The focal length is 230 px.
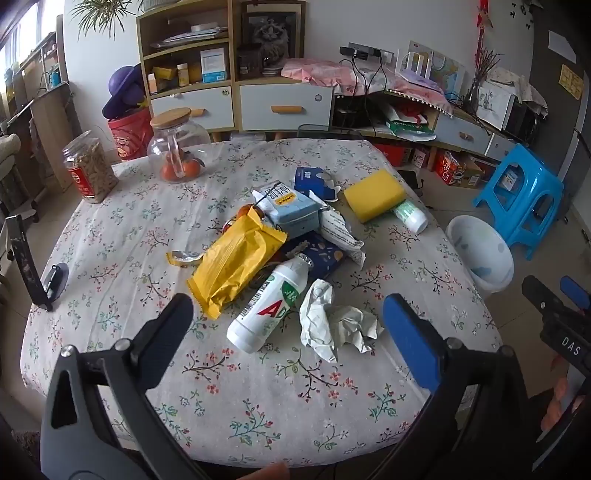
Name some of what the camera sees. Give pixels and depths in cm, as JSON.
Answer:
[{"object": "yellow wrapper", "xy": [236, 258], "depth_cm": 22.8}, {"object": "blue carton", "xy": [291, 208], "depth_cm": 26.5}, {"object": "yellow sponge", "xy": [375, 194], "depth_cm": 32.7}, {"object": "small white bottle", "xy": [410, 216], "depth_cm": 31.7}, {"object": "white AD bottle", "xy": [267, 304], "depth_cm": 20.7}, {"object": "dark blue packet", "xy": [325, 258], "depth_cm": 26.7}]

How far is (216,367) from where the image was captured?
0.19 meters

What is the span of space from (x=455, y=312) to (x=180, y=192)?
483 mm

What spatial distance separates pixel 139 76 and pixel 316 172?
1014 mm

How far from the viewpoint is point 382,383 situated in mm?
181

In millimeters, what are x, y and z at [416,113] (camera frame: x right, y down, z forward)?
(661, -606, 904)

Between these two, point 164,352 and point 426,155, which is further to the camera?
point 426,155

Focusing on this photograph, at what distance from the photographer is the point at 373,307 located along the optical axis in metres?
0.25

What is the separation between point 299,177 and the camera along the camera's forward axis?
0.38 m

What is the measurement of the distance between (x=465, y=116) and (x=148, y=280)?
4.625 ft

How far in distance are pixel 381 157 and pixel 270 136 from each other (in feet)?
2.00

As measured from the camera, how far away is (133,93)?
72.0 centimetres

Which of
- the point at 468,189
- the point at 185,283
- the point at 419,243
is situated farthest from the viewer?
the point at 468,189

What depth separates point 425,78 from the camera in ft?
2.57

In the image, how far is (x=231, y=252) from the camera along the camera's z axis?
22.6 centimetres

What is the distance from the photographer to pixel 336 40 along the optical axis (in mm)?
800

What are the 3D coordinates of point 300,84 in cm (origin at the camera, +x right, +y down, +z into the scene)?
(5.4, -56.5, 73.7)

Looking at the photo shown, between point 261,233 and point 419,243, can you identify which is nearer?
point 261,233
